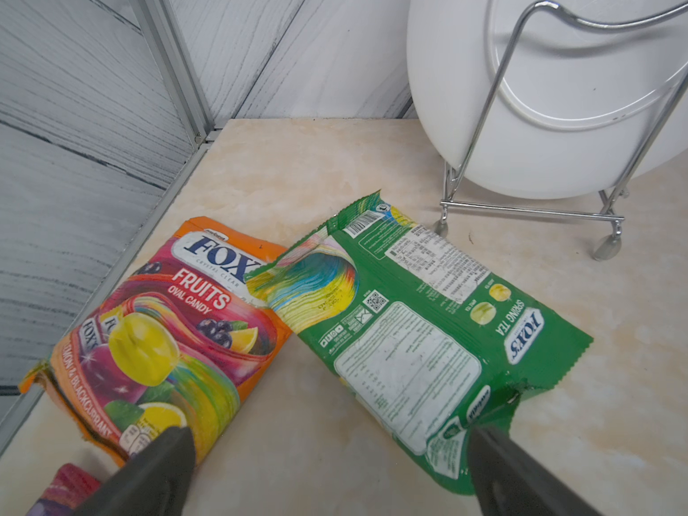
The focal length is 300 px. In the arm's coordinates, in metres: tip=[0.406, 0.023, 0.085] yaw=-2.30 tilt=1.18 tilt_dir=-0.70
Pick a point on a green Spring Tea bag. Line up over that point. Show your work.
Green Spring Tea bag: pixel (415, 333)
Spot straight below the gripper: (332, 473)
Error right in the image ≈ 0.052 m
Error up in the image ≈ 0.061 m
Image right, in the arm's axes = (cos(yaw), sin(yaw)) = (cos(-2.30), sin(-2.30)) = (-0.666, -0.746)
Image up, in the arm's axes = (-sin(yaw), cos(yaw)) = (0.746, -0.666)
Move = error right · image right + error up · image up = 0.052 · (-0.666, -0.746) + 0.061 · (0.746, -0.666) = (0.011, -0.079) m
Goal = tip + move = (0.406, 0.023) + (0.011, -0.079) = (0.417, -0.056) m
Distance to move = √(0.011² + (-0.079)²) = 0.080 m
Lined up before the move (within 0.02 m)? 0.080 ≥ 0.02, so no
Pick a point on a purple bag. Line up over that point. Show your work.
Purple bag: pixel (74, 486)
Spot straight below the gripper: (332, 473)
Error right in the image ≈ -0.131 m
Error up in the image ≈ -0.005 m
Image right, in the arm's axes = (cos(yaw), sin(yaw)) = (cos(-2.30), sin(-2.30)) = (-0.666, -0.746)
Image up, in the arm's axes = (-sin(yaw), cos(yaw)) = (0.746, -0.666)
Move = error right · image right + error up · image up = -0.131 · (-0.666, -0.746) + (-0.005) · (0.746, -0.666) = (0.084, 0.101) m
Goal = tip + move = (0.406, 0.023) + (0.084, 0.101) = (0.490, 0.124) m
Distance to move = √(0.084² + 0.101²) = 0.131 m
Lined up before the move (within 0.02 m)? 0.131 ≥ 0.02, so no
